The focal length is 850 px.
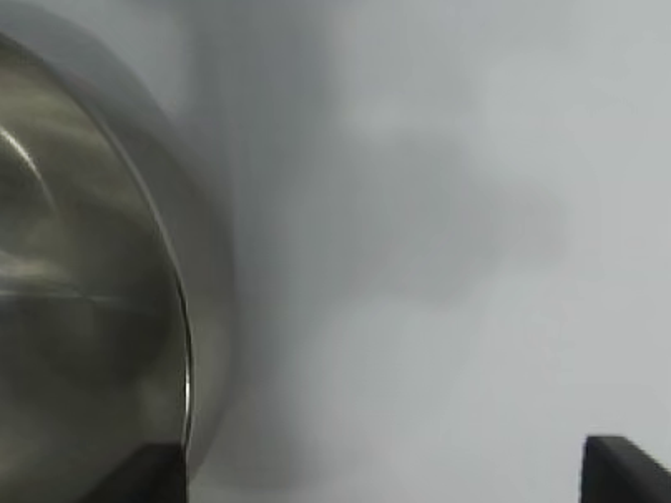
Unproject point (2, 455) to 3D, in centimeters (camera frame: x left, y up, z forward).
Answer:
(12.5, -7.7, 32.5)

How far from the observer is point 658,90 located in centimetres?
26.1

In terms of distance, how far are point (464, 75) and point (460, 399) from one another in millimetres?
108

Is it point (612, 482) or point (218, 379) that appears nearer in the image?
point (612, 482)

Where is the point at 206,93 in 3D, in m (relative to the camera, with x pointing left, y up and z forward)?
(0.046, 0.057, 0.312)

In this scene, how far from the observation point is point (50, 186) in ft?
1.090

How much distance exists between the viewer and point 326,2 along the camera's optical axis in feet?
0.973

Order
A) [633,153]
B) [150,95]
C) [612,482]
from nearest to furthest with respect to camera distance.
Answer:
[612,482] < [633,153] < [150,95]

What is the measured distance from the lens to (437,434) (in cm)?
28.6

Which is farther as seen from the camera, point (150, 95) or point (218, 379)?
point (150, 95)

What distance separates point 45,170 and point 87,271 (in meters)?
0.042

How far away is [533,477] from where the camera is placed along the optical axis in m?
0.276

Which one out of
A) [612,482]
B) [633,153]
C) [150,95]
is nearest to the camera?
[612,482]

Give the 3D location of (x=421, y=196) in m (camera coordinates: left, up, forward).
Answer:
(-0.029, 0.018, 0.287)

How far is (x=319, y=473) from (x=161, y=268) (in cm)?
9.5

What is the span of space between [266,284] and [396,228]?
0.172 feet

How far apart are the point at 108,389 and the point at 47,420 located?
28 mm

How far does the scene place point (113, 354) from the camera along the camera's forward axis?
325 mm

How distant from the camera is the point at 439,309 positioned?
0.936 feet

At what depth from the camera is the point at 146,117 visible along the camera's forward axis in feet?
1.051

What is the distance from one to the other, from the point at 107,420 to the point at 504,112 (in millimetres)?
184

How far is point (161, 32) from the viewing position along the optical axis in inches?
12.52

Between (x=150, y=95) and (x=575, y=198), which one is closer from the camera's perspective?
(x=575, y=198)
